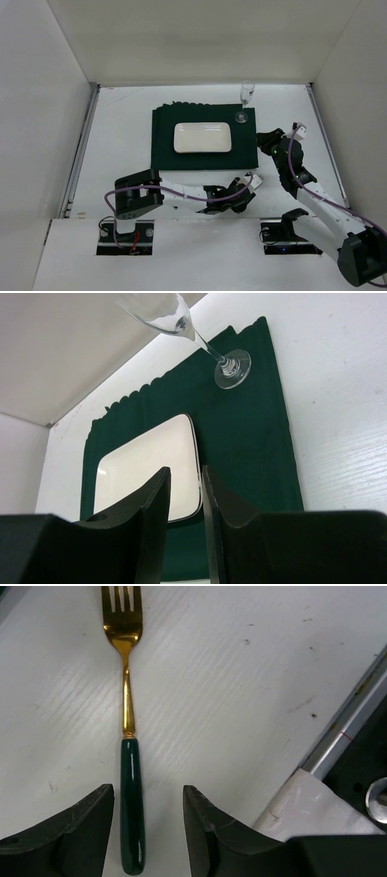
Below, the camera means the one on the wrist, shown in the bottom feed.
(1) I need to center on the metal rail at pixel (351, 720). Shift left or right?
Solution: Going by the photo, right.
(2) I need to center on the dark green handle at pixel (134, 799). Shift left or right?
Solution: Going by the photo, left.
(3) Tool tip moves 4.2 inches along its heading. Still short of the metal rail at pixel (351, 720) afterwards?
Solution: no
